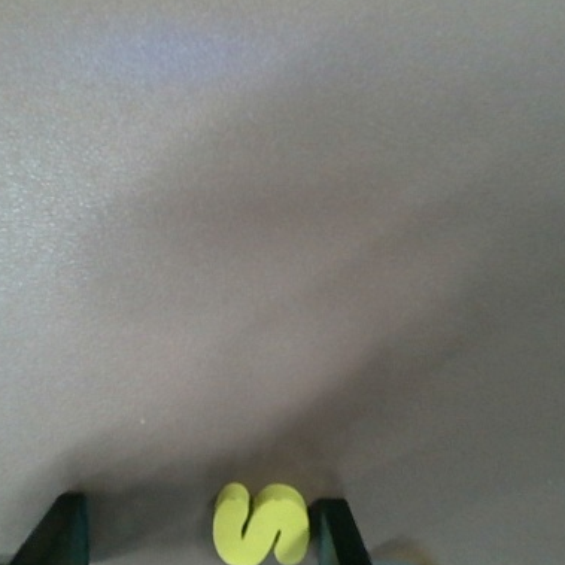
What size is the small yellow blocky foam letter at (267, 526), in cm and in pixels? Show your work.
Actual span: about 2.4 cm
Opposite edges: (213, 526), (309, 526)
Span in pixels = 309 - 213 = 96 px
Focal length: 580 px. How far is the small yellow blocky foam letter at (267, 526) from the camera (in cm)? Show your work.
Distance = focal length * actual span / span in pixels = 580 * 2.4 / 96 = 14.5 cm
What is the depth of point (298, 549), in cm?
14.6
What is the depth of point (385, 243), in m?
0.138
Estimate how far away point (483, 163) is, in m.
0.134
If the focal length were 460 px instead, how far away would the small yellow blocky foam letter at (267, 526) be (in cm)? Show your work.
Distance = focal length * actual span / span in pixels = 460 * 2.4 / 96 = 11.5 cm
